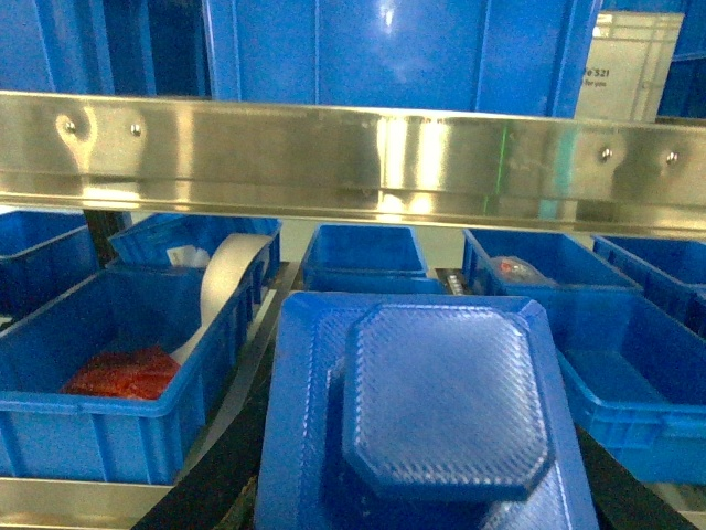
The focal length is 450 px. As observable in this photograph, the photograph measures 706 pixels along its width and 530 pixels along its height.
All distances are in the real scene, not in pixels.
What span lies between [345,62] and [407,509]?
37.0 cm

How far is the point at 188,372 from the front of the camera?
667 millimetres

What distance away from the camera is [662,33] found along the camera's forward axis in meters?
0.948

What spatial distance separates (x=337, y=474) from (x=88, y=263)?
145.3 centimetres

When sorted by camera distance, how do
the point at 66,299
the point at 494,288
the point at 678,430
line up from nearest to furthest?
the point at 678,430 → the point at 66,299 → the point at 494,288

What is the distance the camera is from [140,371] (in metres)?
0.860

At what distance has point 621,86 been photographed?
3.252 ft

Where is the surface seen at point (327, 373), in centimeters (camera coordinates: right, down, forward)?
(-0.5, 1.4, 6.5)

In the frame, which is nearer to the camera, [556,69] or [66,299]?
[556,69]

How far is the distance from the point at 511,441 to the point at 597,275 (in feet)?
4.427

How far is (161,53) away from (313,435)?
1.927ft

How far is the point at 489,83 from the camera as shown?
375 mm

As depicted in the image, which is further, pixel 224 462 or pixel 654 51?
pixel 654 51

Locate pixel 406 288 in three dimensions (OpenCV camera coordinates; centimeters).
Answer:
(10.2, 2.9, 106.5)

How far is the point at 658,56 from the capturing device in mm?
965

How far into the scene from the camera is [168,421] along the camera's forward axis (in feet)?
2.044

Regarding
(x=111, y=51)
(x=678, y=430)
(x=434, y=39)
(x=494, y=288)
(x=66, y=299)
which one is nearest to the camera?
(x=434, y=39)

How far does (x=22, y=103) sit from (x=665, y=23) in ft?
3.759

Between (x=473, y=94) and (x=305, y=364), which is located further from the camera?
(x=473, y=94)

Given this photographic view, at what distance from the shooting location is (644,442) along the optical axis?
678mm

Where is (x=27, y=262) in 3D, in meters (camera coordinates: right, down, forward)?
(-0.819, -0.036, 1.081)

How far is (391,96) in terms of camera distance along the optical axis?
0.379 meters

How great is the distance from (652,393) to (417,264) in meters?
0.610
